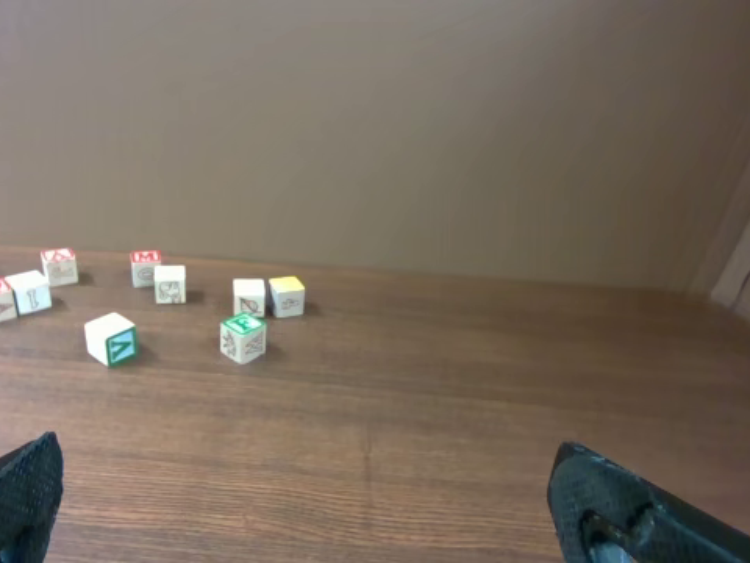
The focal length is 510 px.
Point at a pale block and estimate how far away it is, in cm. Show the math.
Location: (32, 286)
Edge pixels: (24, 273), (35, 312)
Size in the image = √((35 − 24)² + (312 − 273)²) = 41 px
Actual size ≈ 3.9 cm
Distance from the camera = focal length × actual size / size in the image = 510 × 3.9 / 41 = 48.5 cm
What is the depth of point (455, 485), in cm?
33.3
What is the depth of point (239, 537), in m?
0.287
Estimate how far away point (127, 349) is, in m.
0.425
